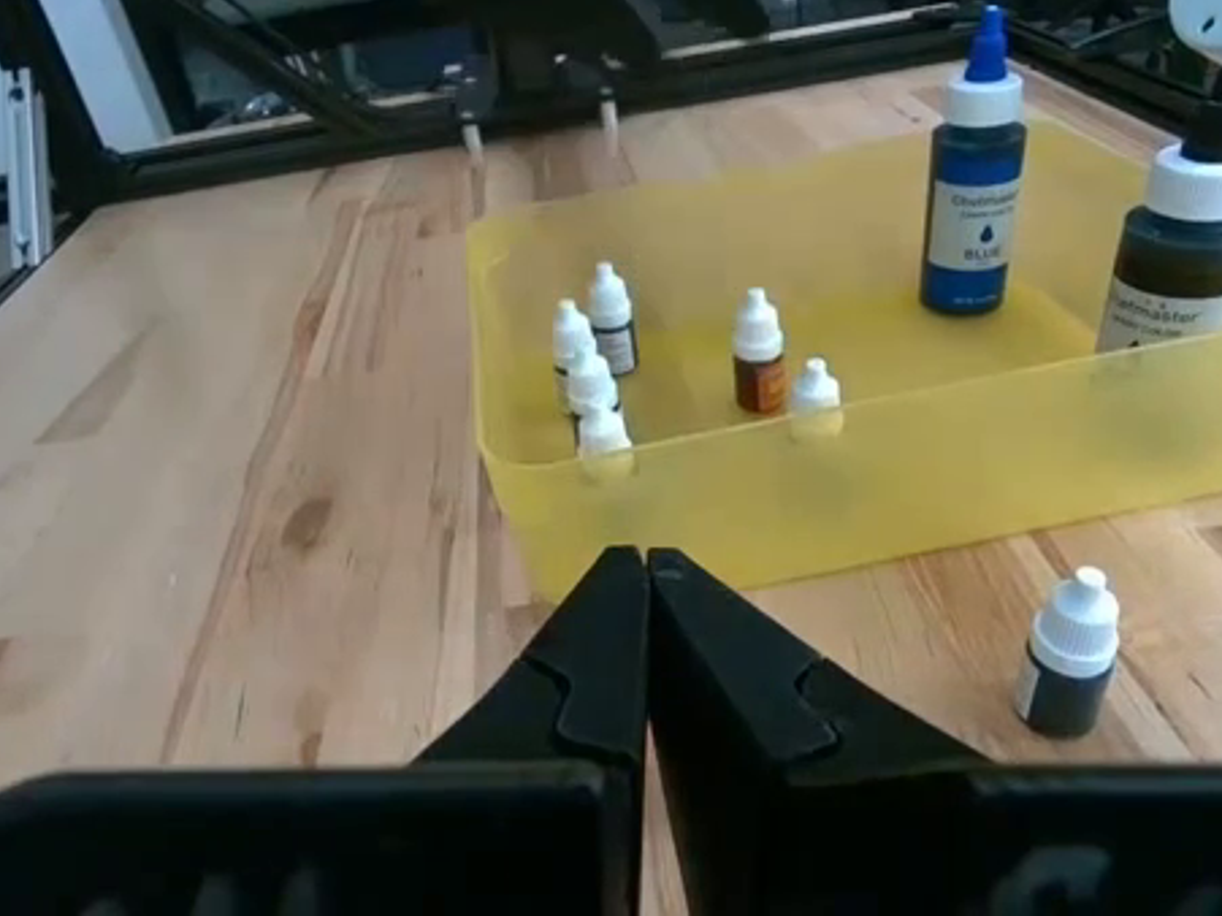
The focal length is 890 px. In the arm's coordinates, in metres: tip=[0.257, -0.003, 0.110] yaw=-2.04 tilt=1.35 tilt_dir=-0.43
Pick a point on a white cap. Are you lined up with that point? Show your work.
White cap: at (1209, 185)
Where the gripper would land if it went straight down: below the image
Offset right in the image ≈ 0.167 m
Offset up in the image ≈ 0.161 m
Image right, in the arm's axes = (cos(yaw), sin(yaw)) = (cos(-2.04), sin(-2.04)) = (-0.452, -0.892)
Image up, in the arm's axes = (-sin(yaw), cos(yaw)) = (0.892, -0.452)
Move = offset right · image right + offset up · image up = 0.167 · (-0.452, -0.892) + 0.161 · (0.892, -0.452) = (0.068, -0.222) m
Goal = tip + move = (0.257, -0.003) + (0.068, -0.222) = (0.325, -0.225) m
Length of the move = √(0.068² + (-0.222)²) = 0.232 m
Lined up (within 0.02 m)? 0.232 ≥ 0.02, so no
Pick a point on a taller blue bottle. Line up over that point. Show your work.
Taller blue bottle: at (976, 182)
Where the gripper would land if it went straight down: below the image
Offset right in the image ≈ 0.146 m
Offset up in the image ≈ 0.265 m
Image right, in the arm's axes = (cos(yaw), sin(yaw)) = (cos(-2.04), sin(-2.04)) = (-0.452, -0.892)
Image up, in the arm's axes = (-sin(yaw), cos(yaw)) = (0.892, -0.452)
Move = offset right · image right + offset up · image up = 0.146 · (-0.452, -0.892) + 0.265 · (0.892, -0.452) = (0.170, -0.250) m
Goal = tip + move = (0.257, -0.003) + (0.170, -0.250) = (0.427, -0.253) m
Length of the move = √(0.170² + (-0.250)²) = 0.302 m
Lined up to begin with (within 0.02 m)? 0.302 ≥ 0.02, so no
